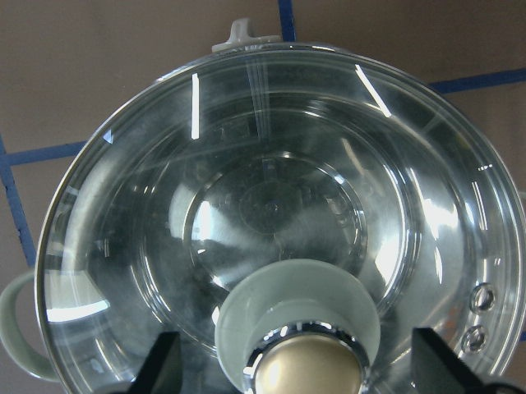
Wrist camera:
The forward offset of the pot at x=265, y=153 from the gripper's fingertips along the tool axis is 10.8 centimetres.
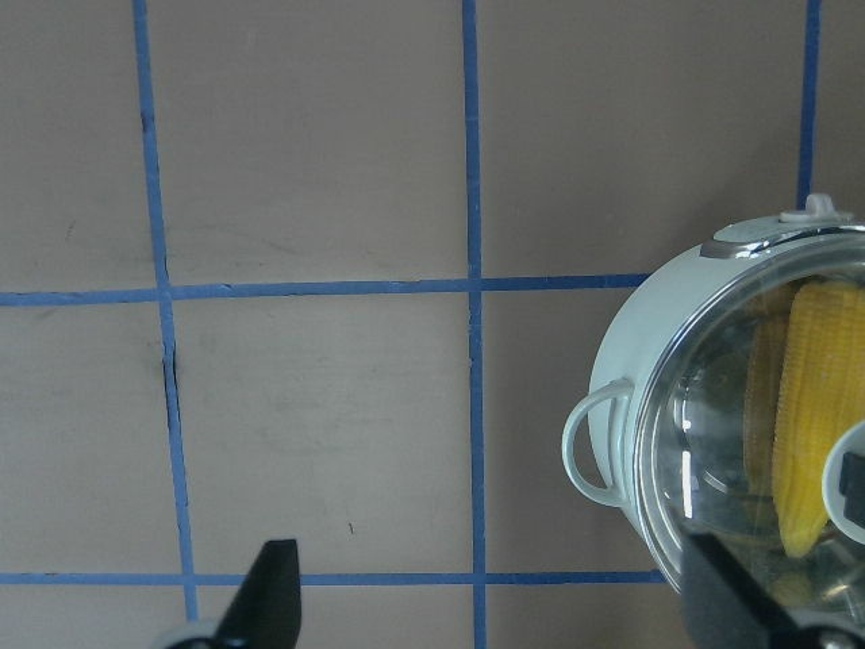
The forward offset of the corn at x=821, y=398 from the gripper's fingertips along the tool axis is 22.1 centimetres.
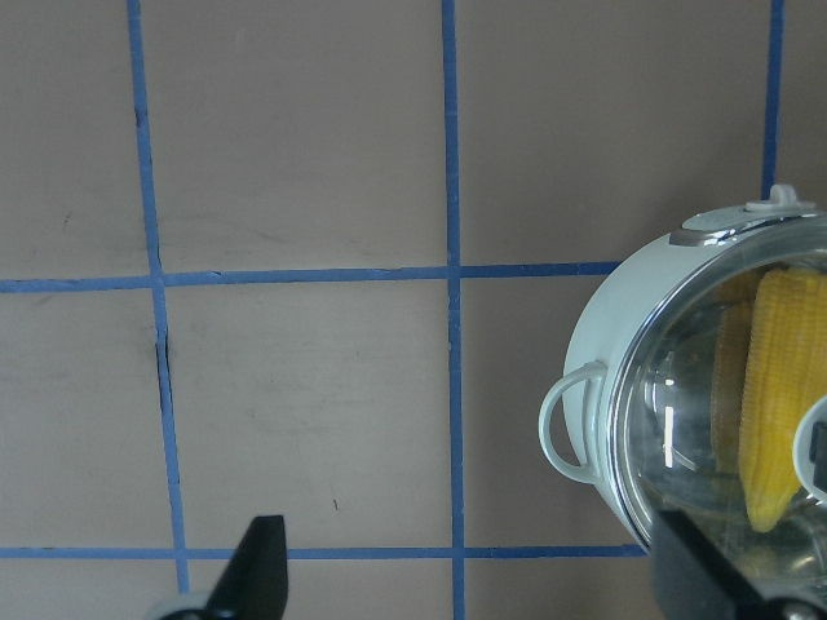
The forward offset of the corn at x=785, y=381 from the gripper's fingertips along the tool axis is 22.1 centimetres.
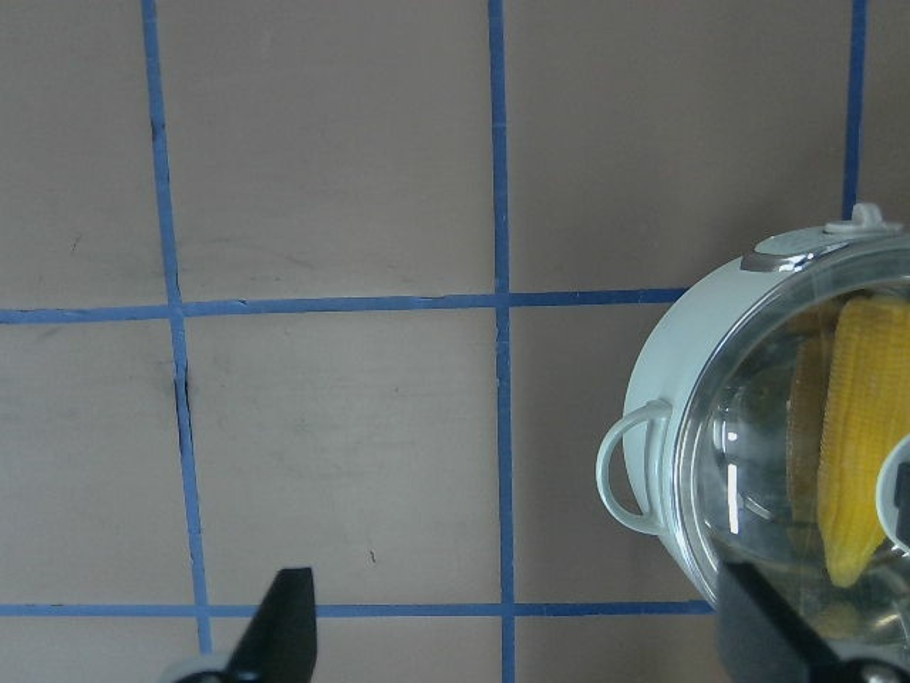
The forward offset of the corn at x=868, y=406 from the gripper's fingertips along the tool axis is 22.0 centimetres.
